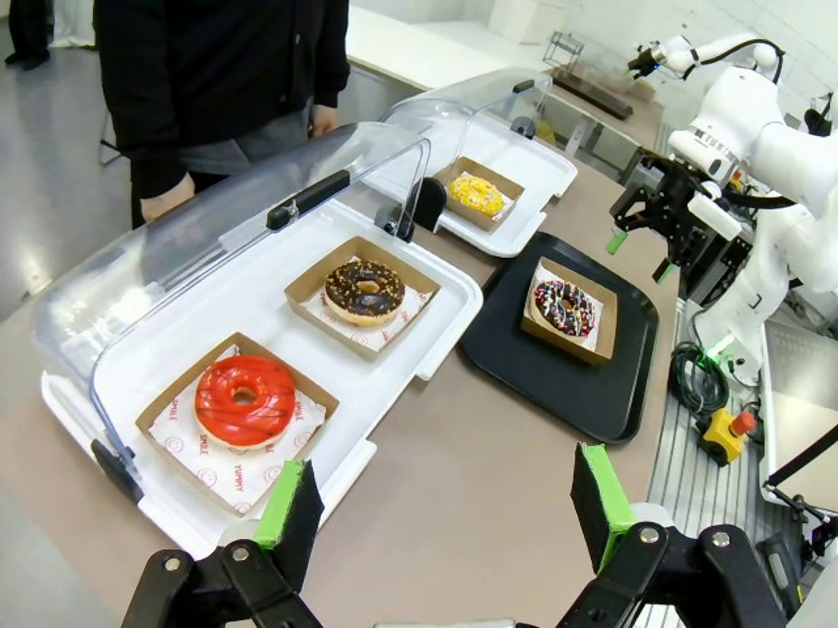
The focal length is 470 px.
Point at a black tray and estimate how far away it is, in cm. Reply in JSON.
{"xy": [600, 398], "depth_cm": 57.8}
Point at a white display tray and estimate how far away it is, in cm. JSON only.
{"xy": [240, 297], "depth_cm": 52.3}
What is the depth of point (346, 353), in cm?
51.0
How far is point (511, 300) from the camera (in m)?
0.652
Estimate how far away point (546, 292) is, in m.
0.625
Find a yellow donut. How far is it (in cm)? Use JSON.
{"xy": [475, 192], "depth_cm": 75.2}
